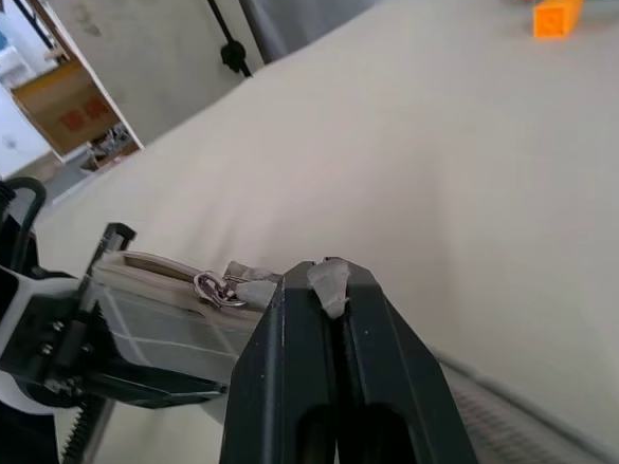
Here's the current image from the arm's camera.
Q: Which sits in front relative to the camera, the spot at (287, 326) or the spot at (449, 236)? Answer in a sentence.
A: It's the spot at (287, 326).
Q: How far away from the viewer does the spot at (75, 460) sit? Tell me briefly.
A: Close to 167 millimetres.
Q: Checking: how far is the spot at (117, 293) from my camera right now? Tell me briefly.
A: Looks like 118 millimetres.
